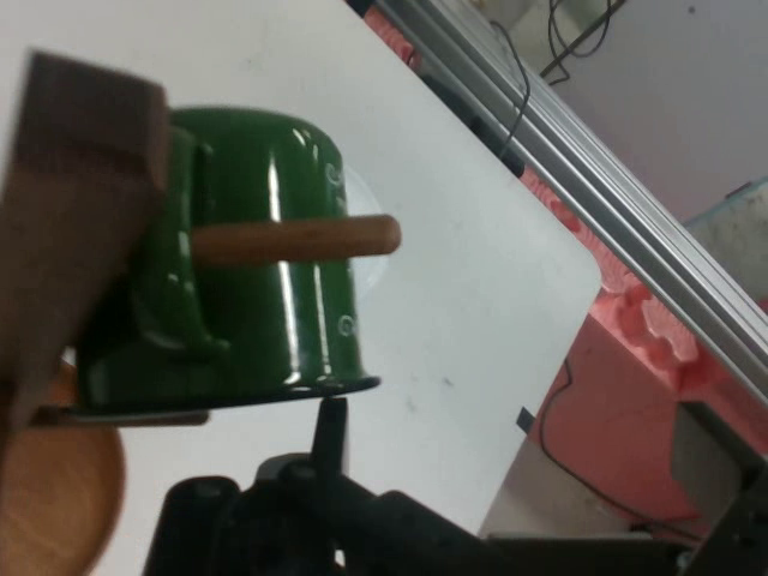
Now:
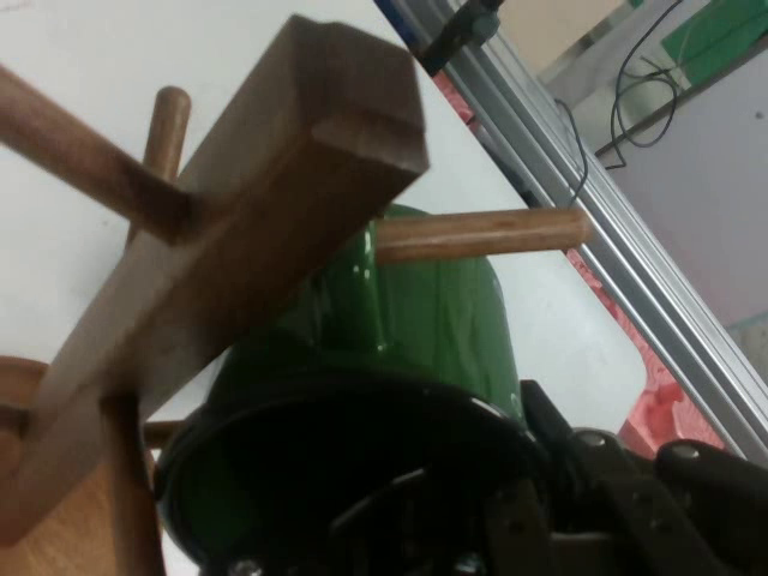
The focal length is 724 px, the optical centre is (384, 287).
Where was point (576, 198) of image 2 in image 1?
[522, 116]
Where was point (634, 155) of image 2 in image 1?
[576, 66]
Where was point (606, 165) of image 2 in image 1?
[550, 80]
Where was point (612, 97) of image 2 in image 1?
[547, 12]
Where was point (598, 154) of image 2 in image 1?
[544, 72]
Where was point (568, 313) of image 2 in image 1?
[520, 229]
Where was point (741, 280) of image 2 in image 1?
[693, 175]
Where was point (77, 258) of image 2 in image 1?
hidden
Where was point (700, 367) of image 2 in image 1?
[660, 264]
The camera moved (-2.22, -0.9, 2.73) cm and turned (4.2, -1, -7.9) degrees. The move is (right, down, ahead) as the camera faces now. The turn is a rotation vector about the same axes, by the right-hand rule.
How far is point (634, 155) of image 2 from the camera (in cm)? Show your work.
Match in image 1: (576, 66)
Lens distortion: small
Without the rotation = (576, 66) rotated by (-4.2, 1, 7.9) degrees = (611, 150)
Shift in x = 611 − 634 = -23 px
Pixels from centre = 611 − 384 = 227 px
Depth = (focal length × move right − pixels from centre × move ahead) / shift = (724 × (-2.22) − 227 × 2.73) / (-23) = (-1607.28 − 619.71) / (-23) = -2226.99 / (-23) = 96.8 cm
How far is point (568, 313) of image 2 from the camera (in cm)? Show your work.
Match in image 1: (520, 229)
Lens distortion: small
Without the rotation = (520, 229) rotated by (-4.2, 1, 7.9) degrees = (536, 302)
Shift in x = 536 − 568 = -32 px
Pixels from centre = 536 − 384 = 152 px
Depth = (focal length × move right − pixels from centre × move ahead) / shift = (724 × (-2.22) − 152 × 2.73) / (-32) = (-1607.28 − 414.96) / (-32) = -2022.24 / (-32) = 63.2 cm
